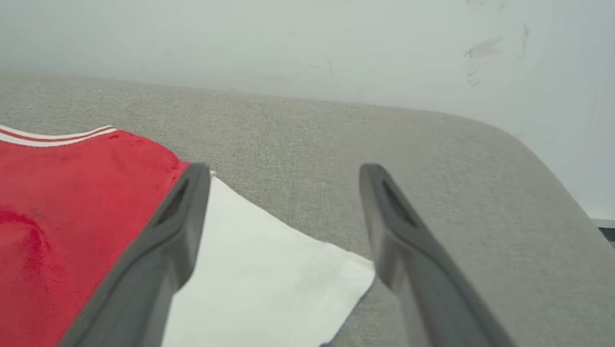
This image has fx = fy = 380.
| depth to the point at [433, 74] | 54.8 cm |
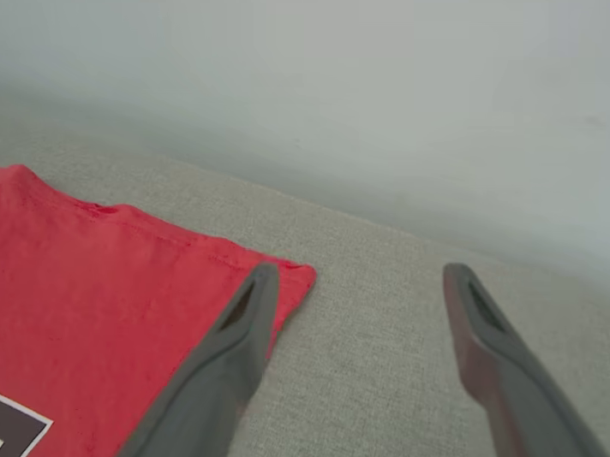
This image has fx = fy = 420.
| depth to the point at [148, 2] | 42.9 cm |
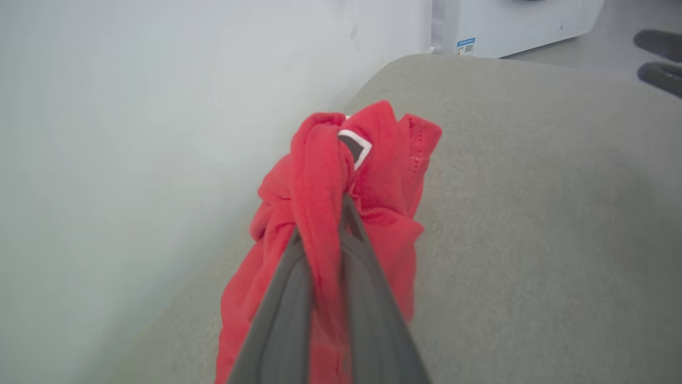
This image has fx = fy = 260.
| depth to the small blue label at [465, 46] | 110.9 cm |
